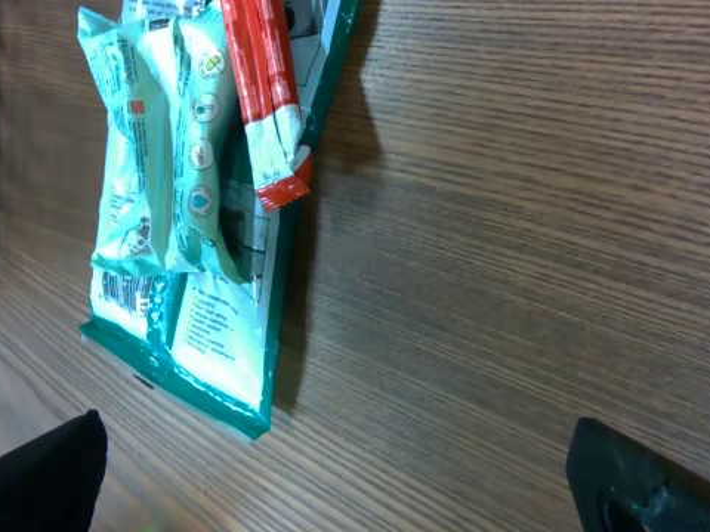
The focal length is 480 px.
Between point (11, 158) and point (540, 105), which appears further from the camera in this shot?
point (11, 158)

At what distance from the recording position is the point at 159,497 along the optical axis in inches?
12.47

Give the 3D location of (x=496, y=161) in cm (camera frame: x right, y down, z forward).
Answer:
(5.0, -3.7, 17.4)

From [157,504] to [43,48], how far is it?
0.309 m

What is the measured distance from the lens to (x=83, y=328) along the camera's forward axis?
0.283m

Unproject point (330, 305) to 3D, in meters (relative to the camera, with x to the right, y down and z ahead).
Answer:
(-0.011, 0.018, 0.219)

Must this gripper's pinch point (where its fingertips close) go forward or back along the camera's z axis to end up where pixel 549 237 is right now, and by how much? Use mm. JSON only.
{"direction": "forward", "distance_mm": 75}

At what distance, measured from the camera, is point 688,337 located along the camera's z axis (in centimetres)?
15.5

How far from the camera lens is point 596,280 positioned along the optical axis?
16.5 centimetres

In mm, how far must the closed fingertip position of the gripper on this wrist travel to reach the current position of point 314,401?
144

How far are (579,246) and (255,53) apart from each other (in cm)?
13.7

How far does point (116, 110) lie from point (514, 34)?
0.533ft

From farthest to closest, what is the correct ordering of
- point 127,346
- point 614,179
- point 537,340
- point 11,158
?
point 11,158
point 127,346
point 537,340
point 614,179

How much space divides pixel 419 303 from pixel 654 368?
83 mm

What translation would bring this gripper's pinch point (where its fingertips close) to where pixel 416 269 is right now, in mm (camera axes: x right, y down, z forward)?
(29, -33, 101)

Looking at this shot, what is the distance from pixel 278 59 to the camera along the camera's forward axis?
17.3 cm

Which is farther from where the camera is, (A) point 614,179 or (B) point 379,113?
(B) point 379,113

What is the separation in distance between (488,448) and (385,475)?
0.175 ft

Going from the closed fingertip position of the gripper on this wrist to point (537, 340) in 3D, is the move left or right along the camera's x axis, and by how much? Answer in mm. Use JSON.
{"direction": "right", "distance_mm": 70}

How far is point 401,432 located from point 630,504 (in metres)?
0.142

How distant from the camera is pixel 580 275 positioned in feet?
0.547

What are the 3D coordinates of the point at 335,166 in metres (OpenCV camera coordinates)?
(-0.009, -0.043, 0.206)

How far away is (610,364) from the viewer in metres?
0.167

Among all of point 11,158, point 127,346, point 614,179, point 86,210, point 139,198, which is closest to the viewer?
point 614,179

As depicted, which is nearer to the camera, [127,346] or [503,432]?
[503,432]

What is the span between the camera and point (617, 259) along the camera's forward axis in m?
0.161

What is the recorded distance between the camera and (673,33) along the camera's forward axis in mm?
144
